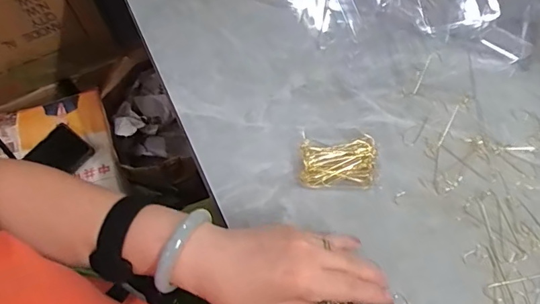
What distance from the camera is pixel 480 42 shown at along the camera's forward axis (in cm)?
47.0

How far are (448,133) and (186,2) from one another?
1.032 ft

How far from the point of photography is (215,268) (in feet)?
1.04

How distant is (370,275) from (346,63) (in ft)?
0.73

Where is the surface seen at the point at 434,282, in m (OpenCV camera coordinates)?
(0.140, 0.111, 0.383)

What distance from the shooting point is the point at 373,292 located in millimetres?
338

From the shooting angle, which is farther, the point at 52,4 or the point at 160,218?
the point at 52,4

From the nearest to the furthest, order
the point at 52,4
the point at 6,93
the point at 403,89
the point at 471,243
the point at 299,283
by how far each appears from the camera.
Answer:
the point at 299,283, the point at 471,243, the point at 403,89, the point at 52,4, the point at 6,93

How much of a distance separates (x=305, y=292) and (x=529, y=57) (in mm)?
350

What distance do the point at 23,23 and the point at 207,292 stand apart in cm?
61.1

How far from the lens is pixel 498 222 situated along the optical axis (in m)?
0.40

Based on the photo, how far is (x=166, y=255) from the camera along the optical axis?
327 mm

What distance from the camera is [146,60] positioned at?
79.0 cm

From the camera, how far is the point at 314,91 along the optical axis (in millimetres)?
458

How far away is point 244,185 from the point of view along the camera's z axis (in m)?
0.42

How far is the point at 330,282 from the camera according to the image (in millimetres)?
318

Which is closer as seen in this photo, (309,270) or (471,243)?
(309,270)

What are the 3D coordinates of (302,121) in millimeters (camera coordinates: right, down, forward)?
(32, -30, 442)

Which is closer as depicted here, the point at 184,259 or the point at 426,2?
the point at 184,259

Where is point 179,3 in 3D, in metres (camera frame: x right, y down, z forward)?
(-0.101, -0.167, 0.505)

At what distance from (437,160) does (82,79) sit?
71.9 centimetres

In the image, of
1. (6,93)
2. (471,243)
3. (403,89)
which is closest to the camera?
(471,243)

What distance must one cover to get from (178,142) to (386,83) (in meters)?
0.49
